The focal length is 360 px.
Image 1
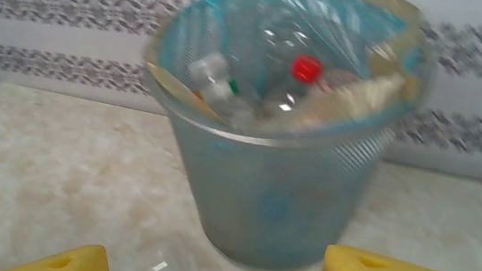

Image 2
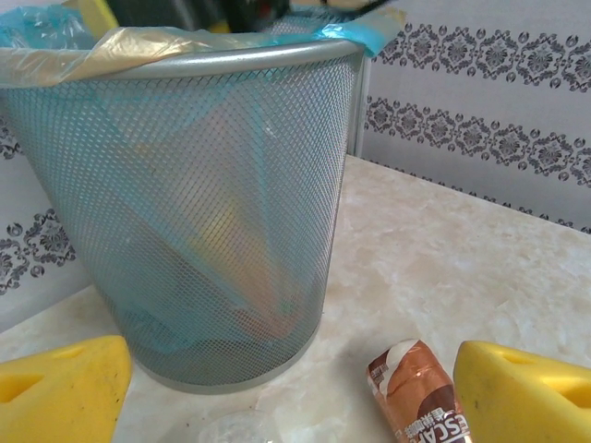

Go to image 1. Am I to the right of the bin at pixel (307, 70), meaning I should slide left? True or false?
False
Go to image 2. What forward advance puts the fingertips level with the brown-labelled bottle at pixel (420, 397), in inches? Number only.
4.4
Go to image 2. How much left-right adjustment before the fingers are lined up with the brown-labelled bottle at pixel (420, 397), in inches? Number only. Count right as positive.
3.7
